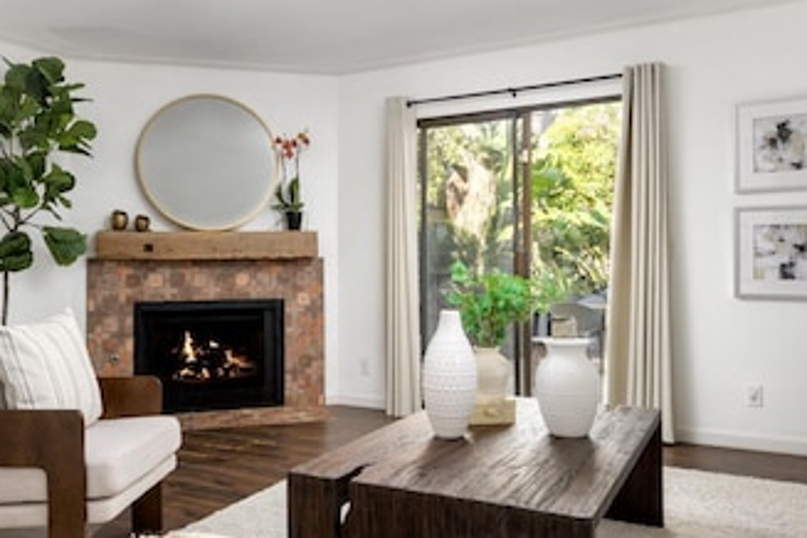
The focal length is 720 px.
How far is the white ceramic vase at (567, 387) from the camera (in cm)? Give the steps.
Edges: (567, 337), (567, 438)
Real size: about 33.0 cm
Size in the image = 438 - 337 = 101 px
Distance from the camera = focal length * real size / size in the image = 720 * 33.0 / 101 = 235.2 cm
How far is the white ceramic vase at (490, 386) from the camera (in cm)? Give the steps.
Edges: (495, 347), (493, 427)
Real size: about 28.2 cm
Size in the image = sqrt((495 - 493)^2 + (427 - 347)^2) = 80 px
Distance from the camera = focal length * real size / size in the image = 720 * 28.2 / 80 = 253.8 cm
